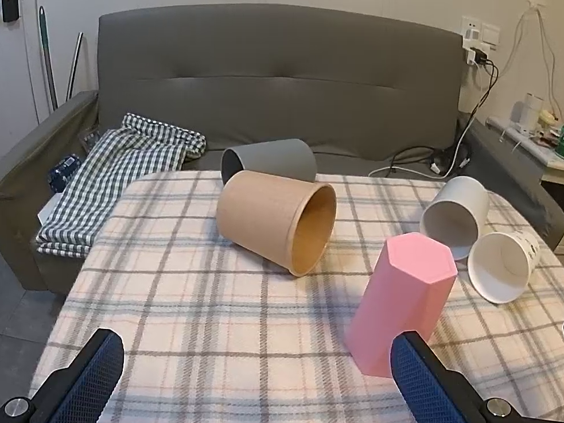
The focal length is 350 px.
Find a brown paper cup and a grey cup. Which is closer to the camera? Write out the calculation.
Brown paper cup: at (276, 217), depth ≈ 29.0 cm
Grey cup: at (286, 158), depth ≈ 40.4 cm
Depths: 29.0 < 40.4
Answer: brown paper cup
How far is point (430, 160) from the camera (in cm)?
100.9
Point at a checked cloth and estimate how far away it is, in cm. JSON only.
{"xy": [140, 147], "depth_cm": 91.7}
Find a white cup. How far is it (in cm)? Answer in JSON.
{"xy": [503, 259], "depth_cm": 29.9}
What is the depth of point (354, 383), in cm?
23.6
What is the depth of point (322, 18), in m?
0.857
